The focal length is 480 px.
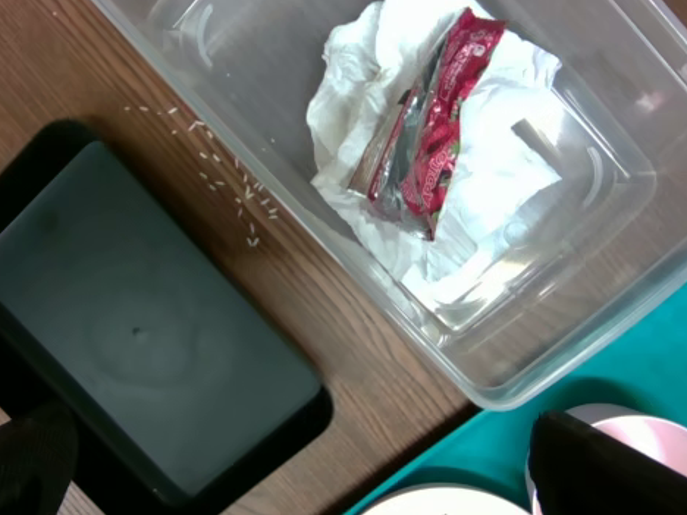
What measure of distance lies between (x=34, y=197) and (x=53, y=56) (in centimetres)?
10.3

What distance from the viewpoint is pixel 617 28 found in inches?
10.09

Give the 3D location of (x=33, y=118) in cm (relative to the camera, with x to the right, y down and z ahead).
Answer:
(-22.6, -10.2, 32.9)

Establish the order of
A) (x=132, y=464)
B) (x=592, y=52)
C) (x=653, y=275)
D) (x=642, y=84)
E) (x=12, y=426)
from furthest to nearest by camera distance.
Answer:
(x=132, y=464), (x=653, y=275), (x=592, y=52), (x=642, y=84), (x=12, y=426)

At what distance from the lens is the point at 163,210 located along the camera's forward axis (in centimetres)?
33.4

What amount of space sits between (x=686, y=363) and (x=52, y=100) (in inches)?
19.40

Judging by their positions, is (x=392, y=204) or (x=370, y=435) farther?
(x=370, y=435)

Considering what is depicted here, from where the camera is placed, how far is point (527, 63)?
0.310 m

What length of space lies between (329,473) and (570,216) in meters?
0.258

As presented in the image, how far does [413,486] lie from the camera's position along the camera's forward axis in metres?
0.360

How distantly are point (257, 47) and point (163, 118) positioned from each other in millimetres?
83

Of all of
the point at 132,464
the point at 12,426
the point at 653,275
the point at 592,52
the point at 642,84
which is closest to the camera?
the point at 12,426

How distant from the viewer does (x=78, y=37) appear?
323 millimetres

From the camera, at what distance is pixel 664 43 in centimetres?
23.0

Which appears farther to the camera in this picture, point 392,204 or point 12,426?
point 392,204

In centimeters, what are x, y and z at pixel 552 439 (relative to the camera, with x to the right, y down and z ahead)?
(3.9, 3.4, 9.1)

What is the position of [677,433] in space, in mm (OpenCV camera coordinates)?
(211, 112, 316)

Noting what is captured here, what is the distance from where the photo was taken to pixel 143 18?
1.017ft

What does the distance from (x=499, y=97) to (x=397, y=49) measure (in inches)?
2.98

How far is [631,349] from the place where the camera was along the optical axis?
354 mm

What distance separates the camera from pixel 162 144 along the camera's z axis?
1.094 feet

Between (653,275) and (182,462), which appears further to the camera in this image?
(182,462)

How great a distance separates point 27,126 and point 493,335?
37.1 cm
